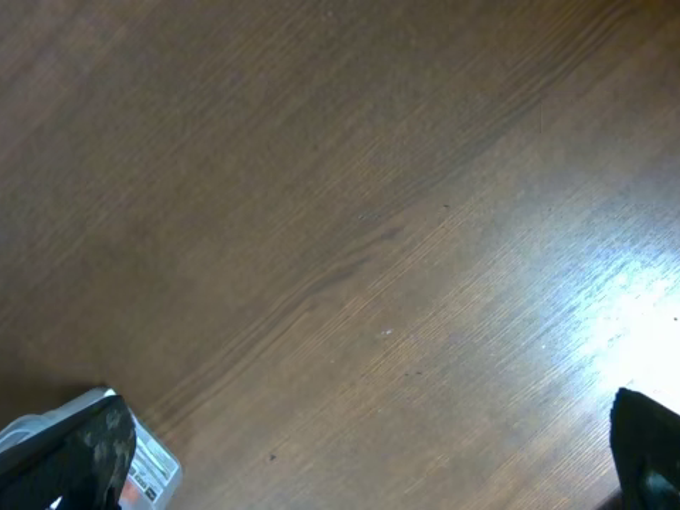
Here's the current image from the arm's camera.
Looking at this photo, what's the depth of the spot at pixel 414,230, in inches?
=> 15.5 inches.
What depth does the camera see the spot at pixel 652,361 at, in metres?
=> 0.394 metres.
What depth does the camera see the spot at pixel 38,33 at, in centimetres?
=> 39.2 centimetres.
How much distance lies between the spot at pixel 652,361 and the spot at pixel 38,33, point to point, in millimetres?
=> 600 millimetres.
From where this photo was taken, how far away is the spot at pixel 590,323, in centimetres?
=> 39.4 centimetres.
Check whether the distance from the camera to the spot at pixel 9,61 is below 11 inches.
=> No.
